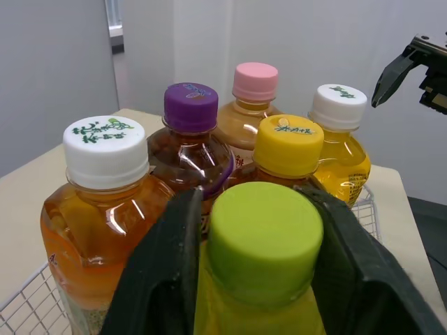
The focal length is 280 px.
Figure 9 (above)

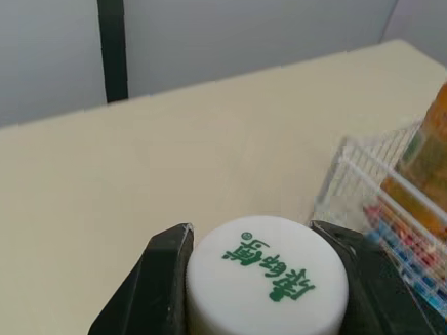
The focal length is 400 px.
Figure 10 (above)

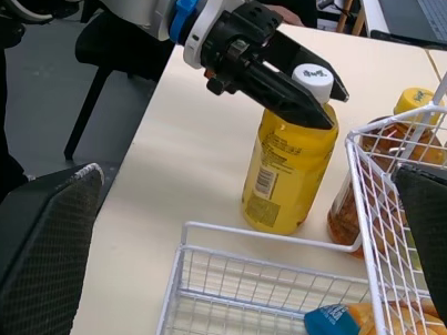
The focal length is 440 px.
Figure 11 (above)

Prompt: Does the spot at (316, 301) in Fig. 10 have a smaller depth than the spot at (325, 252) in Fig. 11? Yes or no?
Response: yes

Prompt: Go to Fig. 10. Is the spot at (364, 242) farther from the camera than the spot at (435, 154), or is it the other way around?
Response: spot at (435, 154)

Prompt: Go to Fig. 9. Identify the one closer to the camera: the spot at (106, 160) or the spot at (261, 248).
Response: spot at (261, 248)

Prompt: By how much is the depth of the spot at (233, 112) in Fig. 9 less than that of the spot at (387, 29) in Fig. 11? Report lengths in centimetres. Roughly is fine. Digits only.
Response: 74

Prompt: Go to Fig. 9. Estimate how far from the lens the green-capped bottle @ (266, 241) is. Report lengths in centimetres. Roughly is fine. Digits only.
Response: 7

